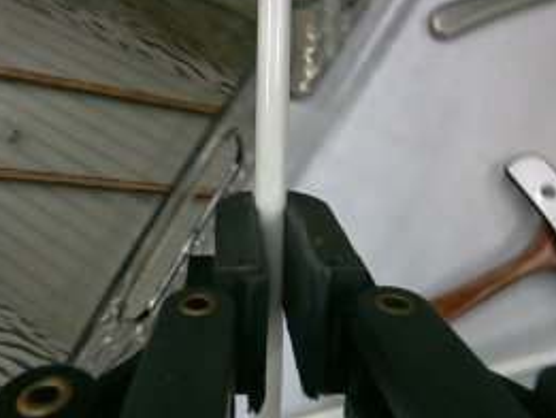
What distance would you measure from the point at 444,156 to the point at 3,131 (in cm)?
23.4

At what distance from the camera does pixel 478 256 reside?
8.58 inches

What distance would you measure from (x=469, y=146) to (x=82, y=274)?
0.652 feet

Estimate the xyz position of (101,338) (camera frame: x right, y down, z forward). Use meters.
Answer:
(-0.058, 0.043, 0.148)

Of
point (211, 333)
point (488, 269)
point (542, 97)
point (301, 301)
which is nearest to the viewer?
point (211, 333)

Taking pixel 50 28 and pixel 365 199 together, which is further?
pixel 50 28

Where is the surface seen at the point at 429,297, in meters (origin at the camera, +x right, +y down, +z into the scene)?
(0.066, 0.039, 0.214)

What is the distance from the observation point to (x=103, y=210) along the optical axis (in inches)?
9.01

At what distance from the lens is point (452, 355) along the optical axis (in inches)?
2.31

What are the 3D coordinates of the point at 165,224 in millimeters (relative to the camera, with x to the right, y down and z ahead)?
(-39, 6, 157)

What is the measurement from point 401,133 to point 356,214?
0.047 metres

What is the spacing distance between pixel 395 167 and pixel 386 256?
0.145 feet

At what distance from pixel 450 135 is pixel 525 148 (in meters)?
0.034

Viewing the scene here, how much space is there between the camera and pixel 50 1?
0.817 ft

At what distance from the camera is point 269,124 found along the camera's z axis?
90 mm

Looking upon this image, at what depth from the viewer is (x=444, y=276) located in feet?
0.710

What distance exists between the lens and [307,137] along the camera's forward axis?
0.777ft

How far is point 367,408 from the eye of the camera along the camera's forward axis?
0.069 metres

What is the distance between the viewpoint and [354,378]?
7.3 centimetres

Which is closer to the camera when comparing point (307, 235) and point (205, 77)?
point (307, 235)

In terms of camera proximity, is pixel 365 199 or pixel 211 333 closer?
pixel 211 333

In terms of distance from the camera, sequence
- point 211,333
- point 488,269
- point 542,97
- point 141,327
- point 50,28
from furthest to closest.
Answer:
point 50,28 → point 542,97 → point 488,269 → point 141,327 → point 211,333

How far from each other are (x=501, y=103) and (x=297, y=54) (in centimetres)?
10.9
